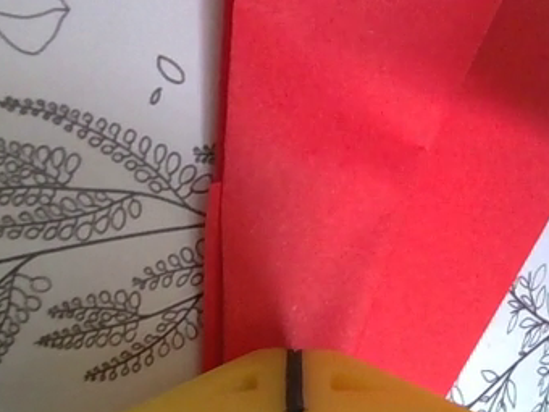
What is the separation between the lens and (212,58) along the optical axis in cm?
8.5

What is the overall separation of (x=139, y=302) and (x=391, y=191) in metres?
0.045

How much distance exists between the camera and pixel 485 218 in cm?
12.3

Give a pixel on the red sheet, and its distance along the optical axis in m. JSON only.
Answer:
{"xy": [406, 52], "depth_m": 0.100}

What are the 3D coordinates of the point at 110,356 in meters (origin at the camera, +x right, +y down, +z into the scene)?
(-0.021, 0.019, 0.083)

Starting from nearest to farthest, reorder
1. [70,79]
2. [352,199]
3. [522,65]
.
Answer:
[70,79] → [352,199] → [522,65]

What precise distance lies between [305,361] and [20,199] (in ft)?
0.139

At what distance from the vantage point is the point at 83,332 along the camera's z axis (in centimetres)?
8.0

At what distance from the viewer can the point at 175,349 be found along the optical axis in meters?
0.088

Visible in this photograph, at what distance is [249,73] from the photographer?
0.283 feet

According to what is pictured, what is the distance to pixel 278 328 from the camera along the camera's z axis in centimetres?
9.6

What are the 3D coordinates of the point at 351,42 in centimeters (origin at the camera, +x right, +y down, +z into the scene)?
(1.2, -2.5, 9.3)

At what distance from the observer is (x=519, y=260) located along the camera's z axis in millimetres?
130

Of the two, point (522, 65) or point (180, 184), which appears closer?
point (180, 184)

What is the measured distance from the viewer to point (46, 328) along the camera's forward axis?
77 millimetres

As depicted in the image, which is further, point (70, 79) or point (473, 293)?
point (473, 293)

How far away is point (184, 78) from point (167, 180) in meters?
0.014

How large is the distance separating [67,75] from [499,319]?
0.099 metres
